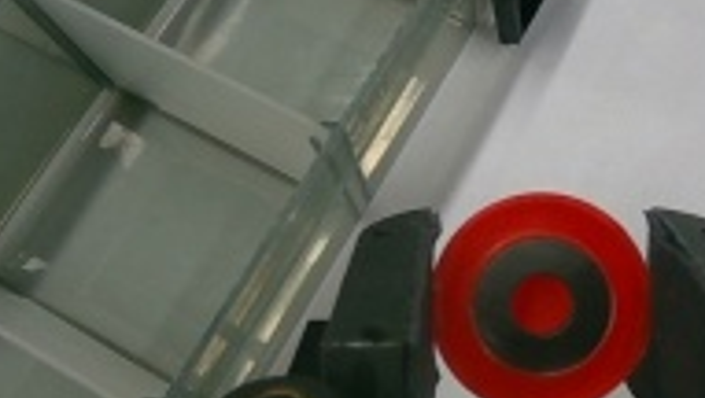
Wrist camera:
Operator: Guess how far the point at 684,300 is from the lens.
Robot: 0.08 m.
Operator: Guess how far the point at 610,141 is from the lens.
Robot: 0.16 m.
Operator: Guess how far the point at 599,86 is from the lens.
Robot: 0.17 m.
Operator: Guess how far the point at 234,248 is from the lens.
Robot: 0.17 m.
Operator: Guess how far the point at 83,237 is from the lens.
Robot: 0.17 m.
